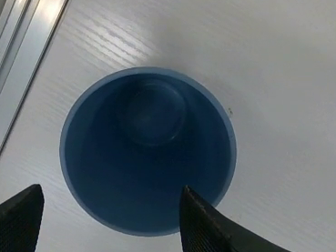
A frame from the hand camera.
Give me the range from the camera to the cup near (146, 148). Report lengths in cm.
Along the camera's viewing axis, the cup near (146, 148) is 30.0 cm out.
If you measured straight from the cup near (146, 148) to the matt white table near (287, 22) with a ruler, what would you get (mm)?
distance from the cup near (146, 148) to the matt white table near (287, 22) is roughly 146 mm
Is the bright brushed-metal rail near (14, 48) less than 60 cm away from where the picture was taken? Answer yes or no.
yes
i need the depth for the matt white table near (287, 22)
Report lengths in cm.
In this image, the depth of the matt white table near (287, 22) is roughly 28.9 cm.
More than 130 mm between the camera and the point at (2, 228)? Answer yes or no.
no
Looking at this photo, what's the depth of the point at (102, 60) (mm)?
From where the picture was taken, the point at (102, 60) is about 292 mm away.
